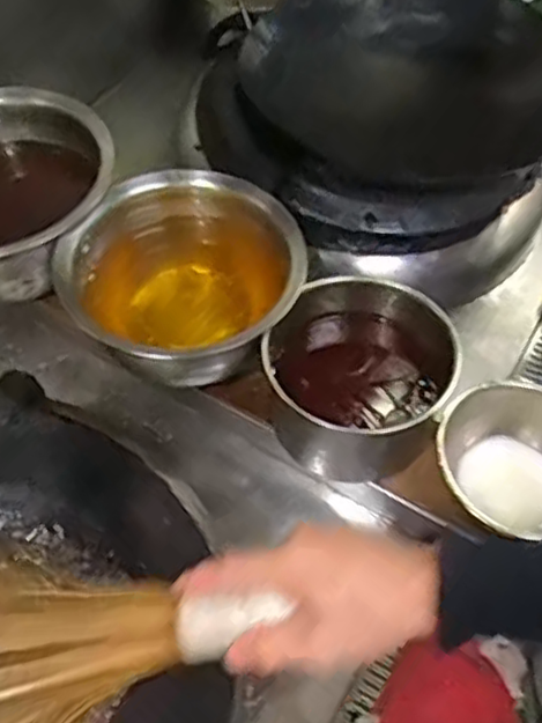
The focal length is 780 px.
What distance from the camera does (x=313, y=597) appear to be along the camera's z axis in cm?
50.2

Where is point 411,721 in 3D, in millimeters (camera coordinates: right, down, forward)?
(127, 323, 712)

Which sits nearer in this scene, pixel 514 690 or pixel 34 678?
pixel 34 678

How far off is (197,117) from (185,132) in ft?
0.107

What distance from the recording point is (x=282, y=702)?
77.9cm

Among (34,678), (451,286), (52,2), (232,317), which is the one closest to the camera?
(34,678)

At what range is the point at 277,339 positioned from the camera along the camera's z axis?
2.719 ft

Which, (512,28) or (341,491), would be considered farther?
(512,28)

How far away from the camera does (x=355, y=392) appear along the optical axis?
0.858m

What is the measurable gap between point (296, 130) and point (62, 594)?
2.433ft

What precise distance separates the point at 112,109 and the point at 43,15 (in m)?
0.212

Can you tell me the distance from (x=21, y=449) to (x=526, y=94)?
29.37 inches

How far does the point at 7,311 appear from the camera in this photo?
0.979 m

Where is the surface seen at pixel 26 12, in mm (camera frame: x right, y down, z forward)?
(-395, -563, 1250)

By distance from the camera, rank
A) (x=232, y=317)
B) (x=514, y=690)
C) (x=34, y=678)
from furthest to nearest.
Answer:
(x=232, y=317) → (x=514, y=690) → (x=34, y=678)

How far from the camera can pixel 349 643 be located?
494 millimetres

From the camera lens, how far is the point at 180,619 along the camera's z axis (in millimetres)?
533

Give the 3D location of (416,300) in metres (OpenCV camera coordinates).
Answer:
(0.155, -0.065, 0.831)

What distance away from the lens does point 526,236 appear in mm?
1062

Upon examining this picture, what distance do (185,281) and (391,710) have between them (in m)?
0.511

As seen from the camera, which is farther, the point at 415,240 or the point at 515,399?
the point at 415,240

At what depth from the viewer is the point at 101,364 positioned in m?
0.992

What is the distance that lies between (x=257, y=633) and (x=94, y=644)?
0.128 m
